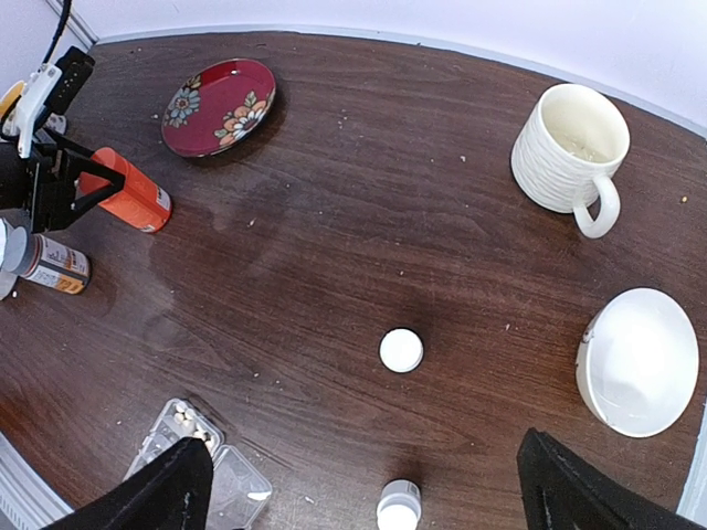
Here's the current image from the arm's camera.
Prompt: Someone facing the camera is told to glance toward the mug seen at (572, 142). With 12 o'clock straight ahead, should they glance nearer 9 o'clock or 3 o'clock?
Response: 9 o'clock

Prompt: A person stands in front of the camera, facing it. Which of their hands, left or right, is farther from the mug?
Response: right

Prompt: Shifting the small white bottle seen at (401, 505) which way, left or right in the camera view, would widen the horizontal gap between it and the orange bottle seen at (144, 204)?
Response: right

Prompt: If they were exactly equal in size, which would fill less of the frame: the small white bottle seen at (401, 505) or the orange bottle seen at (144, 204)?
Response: the orange bottle

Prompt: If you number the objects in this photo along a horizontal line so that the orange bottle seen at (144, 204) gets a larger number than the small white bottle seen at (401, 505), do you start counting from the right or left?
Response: right

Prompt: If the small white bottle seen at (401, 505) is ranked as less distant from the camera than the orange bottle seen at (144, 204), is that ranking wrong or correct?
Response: correct

